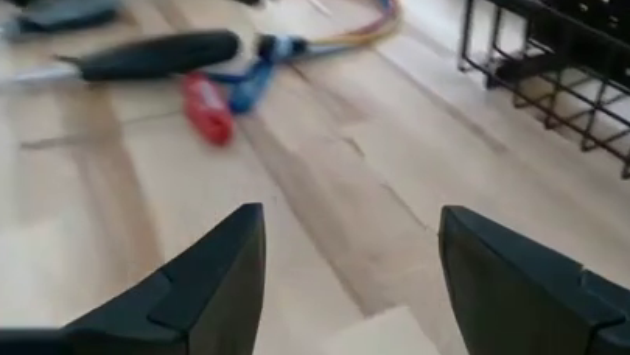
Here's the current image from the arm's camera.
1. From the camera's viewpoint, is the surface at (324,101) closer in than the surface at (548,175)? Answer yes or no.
no
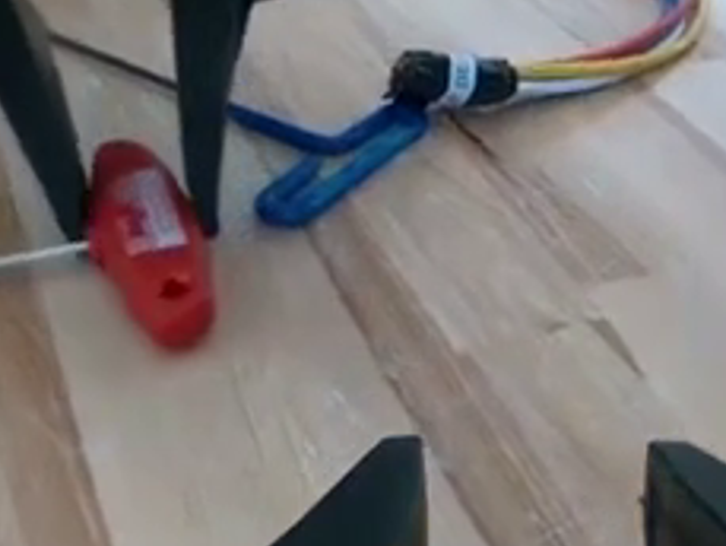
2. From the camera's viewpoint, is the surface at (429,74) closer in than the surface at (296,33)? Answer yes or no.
yes
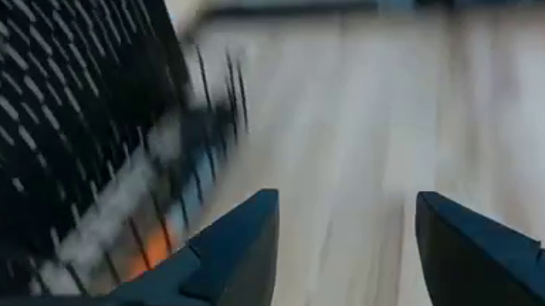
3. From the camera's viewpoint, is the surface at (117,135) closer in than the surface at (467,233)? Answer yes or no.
no
